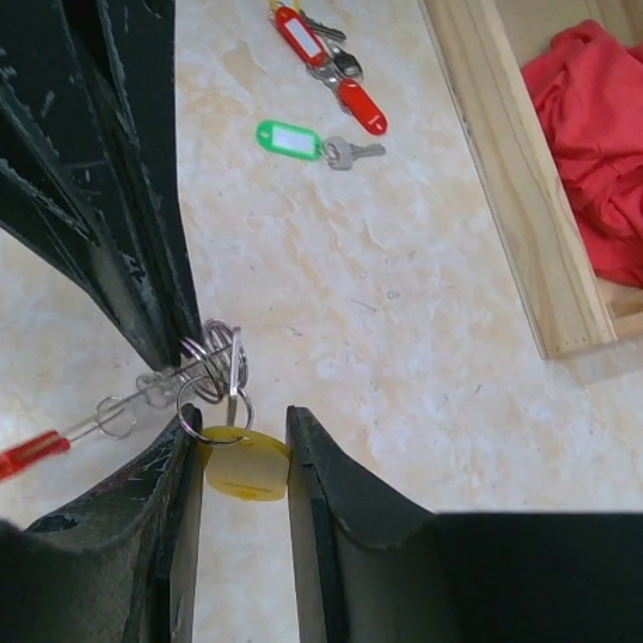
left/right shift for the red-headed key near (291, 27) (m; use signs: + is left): -0.024
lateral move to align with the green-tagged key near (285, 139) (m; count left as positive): -0.018
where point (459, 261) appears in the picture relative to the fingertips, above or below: above
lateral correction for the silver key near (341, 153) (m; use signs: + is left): -0.059
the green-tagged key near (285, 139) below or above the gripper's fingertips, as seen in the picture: above
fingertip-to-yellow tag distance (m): 0.025
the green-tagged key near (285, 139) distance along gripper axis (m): 0.264
